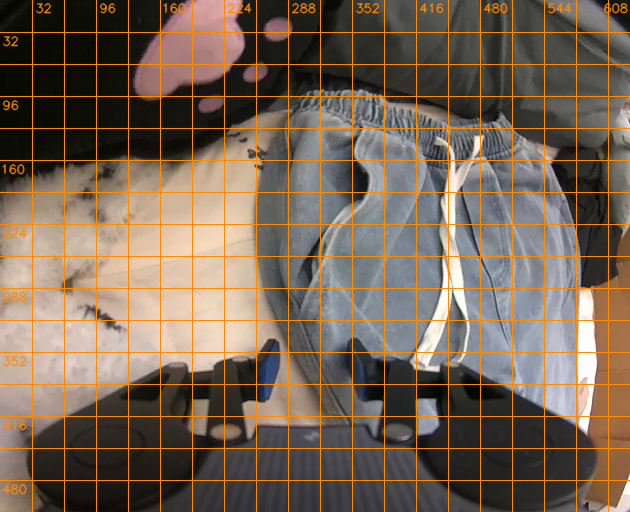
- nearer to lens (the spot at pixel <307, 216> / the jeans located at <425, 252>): The spot at pixel <307, 216>.
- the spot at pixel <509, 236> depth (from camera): 377 millimetres.
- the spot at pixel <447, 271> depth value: 321 millimetres.
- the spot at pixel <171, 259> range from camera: 211 millimetres.
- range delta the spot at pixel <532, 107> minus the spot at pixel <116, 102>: 254 millimetres.
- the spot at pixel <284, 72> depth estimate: 178 millimetres.
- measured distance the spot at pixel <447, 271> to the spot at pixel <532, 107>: 382 millimetres.
